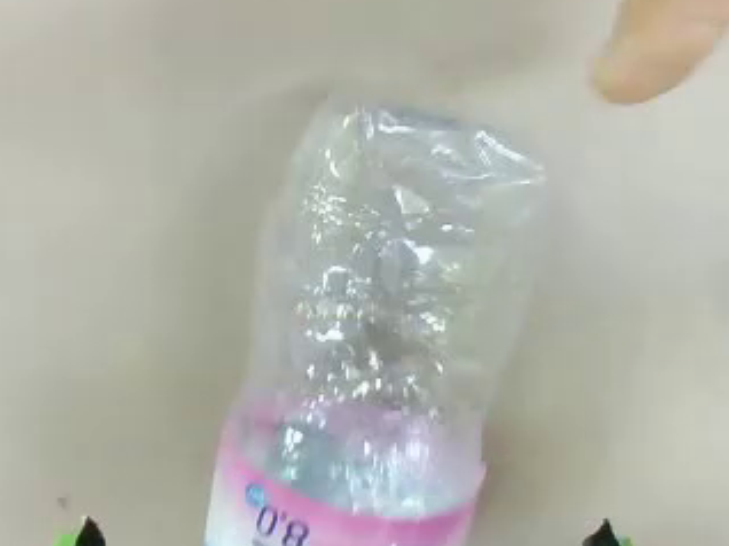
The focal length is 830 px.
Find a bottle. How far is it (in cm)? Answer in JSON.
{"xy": [400, 228], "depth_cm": 14.4}
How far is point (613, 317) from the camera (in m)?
0.184
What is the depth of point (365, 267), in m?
0.145
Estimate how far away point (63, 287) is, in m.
0.200
